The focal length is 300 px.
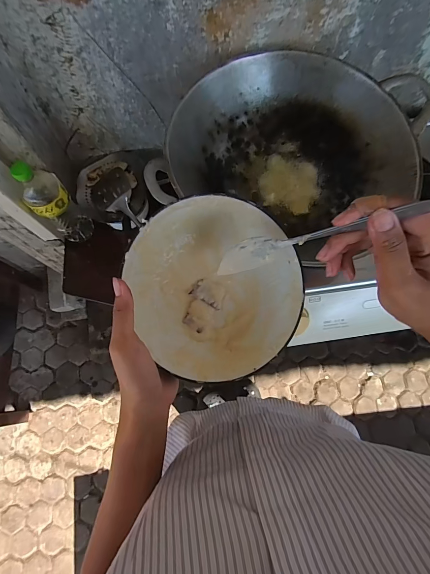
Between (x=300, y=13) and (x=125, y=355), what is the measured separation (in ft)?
1.865

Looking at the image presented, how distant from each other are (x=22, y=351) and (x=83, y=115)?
3.737 ft

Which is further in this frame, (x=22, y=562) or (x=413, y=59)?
(x=22, y=562)

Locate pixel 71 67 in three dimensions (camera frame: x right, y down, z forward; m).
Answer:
(-0.244, -0.374, 0.513)

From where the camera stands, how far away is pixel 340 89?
1.649ft

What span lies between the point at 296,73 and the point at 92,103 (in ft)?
1.253

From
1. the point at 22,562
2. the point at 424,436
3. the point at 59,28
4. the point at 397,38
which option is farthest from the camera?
the point at 424,436

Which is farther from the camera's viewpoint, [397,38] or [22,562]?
[22,562]

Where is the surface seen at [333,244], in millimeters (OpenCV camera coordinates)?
(89, -32, 227)

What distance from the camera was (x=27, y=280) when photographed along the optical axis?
1.339m

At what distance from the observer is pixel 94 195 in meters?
0.702

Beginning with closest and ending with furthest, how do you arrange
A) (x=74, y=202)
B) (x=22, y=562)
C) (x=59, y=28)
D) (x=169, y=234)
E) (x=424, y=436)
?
(x=169, y=234) < (x=59, y=28) < (x=74, y=202) < (x=22, y=562) < (x=424, y=436)

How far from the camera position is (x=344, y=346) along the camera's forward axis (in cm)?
135.9

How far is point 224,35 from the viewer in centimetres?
49.0

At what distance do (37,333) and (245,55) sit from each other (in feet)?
4.460

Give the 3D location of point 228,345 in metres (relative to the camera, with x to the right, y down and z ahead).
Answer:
(0.014, 0.062, 0.319)

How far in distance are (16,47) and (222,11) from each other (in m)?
0.330

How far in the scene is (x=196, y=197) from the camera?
10.98 inches

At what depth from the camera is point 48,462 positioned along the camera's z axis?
1.241 m

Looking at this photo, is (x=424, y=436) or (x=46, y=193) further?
(x=424, y=436)

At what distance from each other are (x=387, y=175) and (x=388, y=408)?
3.942 ft

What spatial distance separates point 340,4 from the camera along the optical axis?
1.522 ft

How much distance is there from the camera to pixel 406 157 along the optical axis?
0.466m
